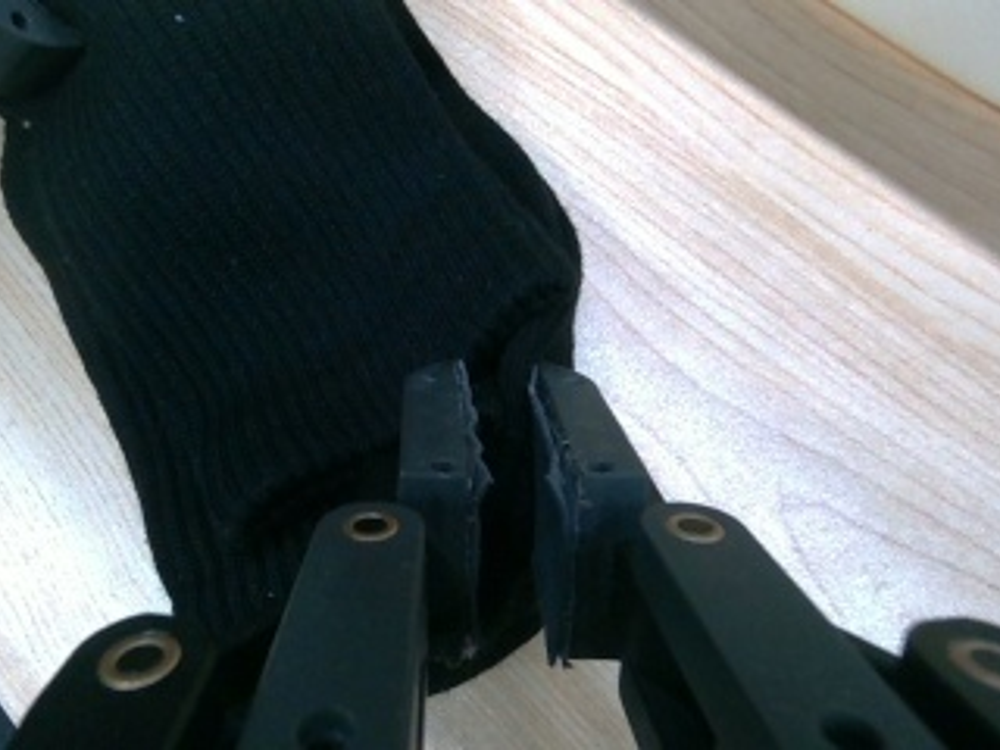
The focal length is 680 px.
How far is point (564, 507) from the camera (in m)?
0.074
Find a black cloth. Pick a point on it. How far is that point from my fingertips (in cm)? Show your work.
Where the fingertips would meet: at (489, 426), depth ~ 11.2 cm
Black cloth: at (292, 226), depth ~ 11.2 cm
Ahead = object depth - fingertip depth = 11.2 - 11.2 = 0.0 cm
Right of the fingertips ~ -3.3 cm
Down from the fingertips ~ -3.3 cm
Total distance = sqrt(ahead**2 + right**2 + down**2) = sqrt(0.0**2 + (-3.3)**2 + (-3.3)**2) = 4.7 cm
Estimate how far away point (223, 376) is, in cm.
11.0
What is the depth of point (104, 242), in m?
0.112
